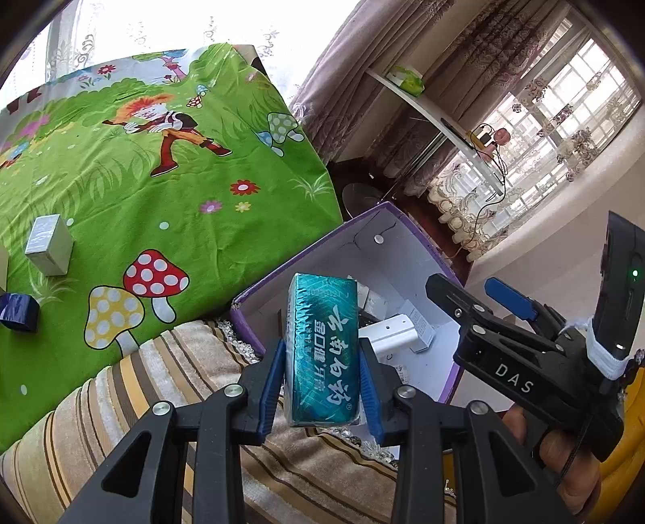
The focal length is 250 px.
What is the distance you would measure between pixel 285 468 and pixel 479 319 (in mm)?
127

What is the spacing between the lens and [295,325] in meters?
0.10

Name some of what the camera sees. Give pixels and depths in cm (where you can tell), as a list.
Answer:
- purple bin (242,310)
- teal box (323,351): 10.2 cm

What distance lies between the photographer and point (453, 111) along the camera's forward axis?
1019 millimetres

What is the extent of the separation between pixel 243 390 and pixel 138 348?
145 mm

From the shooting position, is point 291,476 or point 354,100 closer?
point 291,476

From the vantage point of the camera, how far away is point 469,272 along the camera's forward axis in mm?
1453

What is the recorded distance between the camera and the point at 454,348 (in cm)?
32.8

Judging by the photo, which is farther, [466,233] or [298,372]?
[466,233]

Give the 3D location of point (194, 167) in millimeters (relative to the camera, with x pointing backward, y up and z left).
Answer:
(-259, 139, 153)

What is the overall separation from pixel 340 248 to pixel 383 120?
1.24m

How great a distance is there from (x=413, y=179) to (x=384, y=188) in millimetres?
205

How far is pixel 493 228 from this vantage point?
50.97 inches

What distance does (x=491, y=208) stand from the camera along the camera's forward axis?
1198 millimetres

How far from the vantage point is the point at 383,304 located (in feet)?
1.25

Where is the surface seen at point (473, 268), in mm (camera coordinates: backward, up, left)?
(-1439, 72, -1042)

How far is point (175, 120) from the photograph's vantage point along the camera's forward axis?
0.934 ft

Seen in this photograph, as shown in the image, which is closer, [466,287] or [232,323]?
[232,323]
